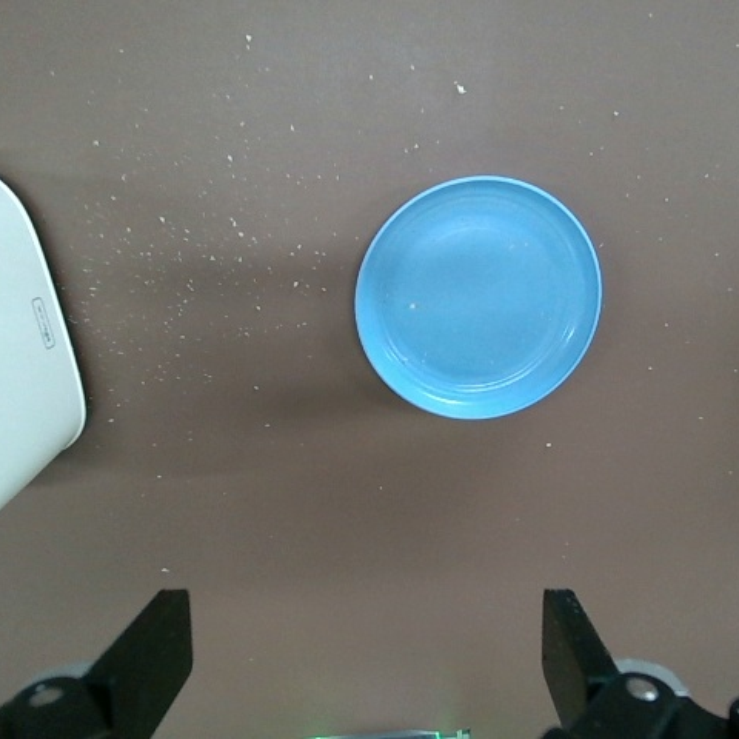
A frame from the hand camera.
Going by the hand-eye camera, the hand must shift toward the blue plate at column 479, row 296 up.
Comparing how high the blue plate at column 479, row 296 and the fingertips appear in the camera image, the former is higher.
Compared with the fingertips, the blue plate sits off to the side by 69 mm to the right.
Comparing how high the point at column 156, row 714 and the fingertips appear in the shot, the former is lower.
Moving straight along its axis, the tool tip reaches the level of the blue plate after 339 mm.
